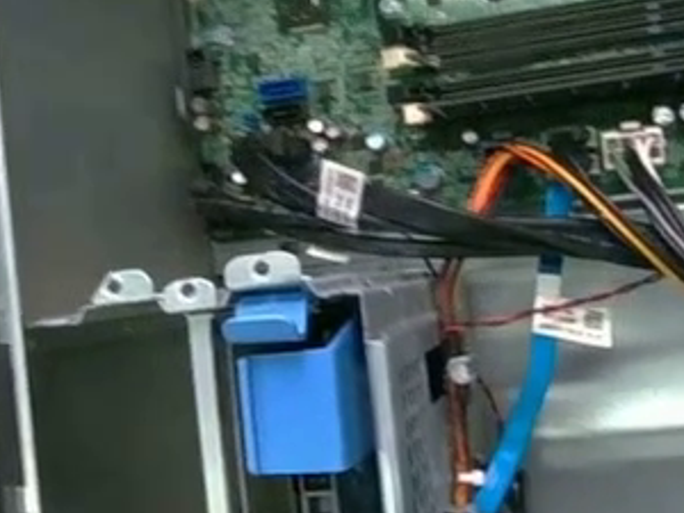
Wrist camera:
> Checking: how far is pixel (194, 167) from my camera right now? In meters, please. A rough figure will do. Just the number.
0.34
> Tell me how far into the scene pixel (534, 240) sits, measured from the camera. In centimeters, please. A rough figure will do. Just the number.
26
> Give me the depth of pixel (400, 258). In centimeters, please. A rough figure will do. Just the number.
29
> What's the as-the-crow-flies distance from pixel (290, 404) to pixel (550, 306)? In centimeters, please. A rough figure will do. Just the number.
10
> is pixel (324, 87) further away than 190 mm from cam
yep
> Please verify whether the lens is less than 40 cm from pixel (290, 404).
yep
